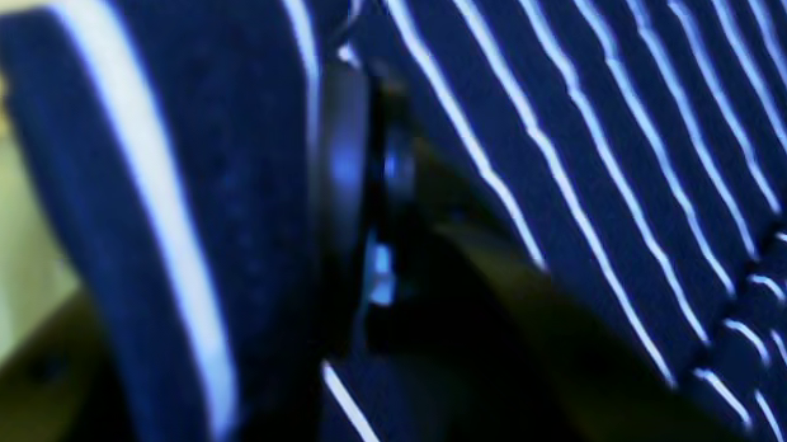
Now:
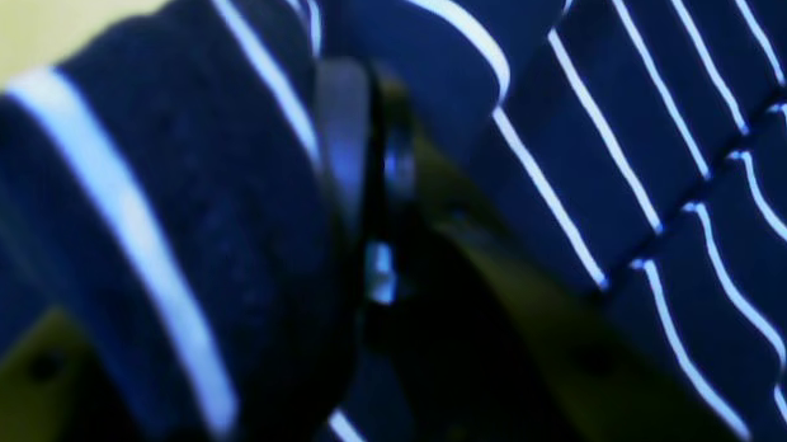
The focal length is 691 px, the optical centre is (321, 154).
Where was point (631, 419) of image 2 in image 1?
on the gripper
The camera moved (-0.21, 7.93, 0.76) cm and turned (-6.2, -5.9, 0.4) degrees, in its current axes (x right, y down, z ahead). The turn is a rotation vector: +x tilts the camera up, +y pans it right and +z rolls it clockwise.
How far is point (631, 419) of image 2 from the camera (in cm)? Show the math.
Match in image 1: it moves with the camera, so can't triangulate
Depth by eye ~ 5.9 cm
